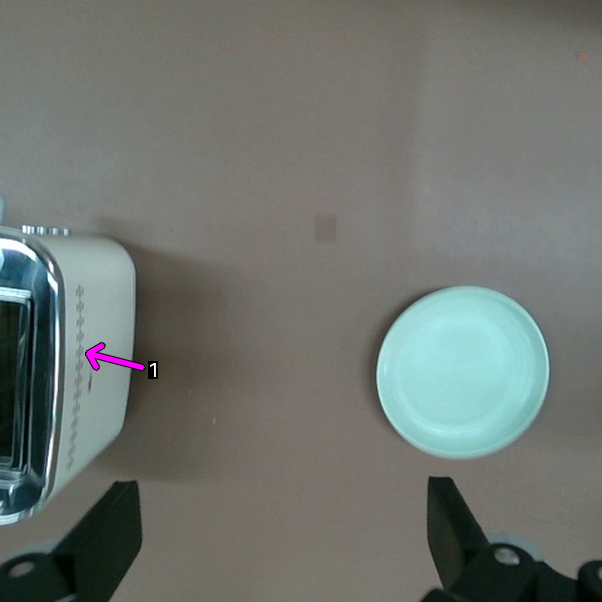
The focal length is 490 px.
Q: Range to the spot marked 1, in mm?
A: 442 mm
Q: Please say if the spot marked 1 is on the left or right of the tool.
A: Left
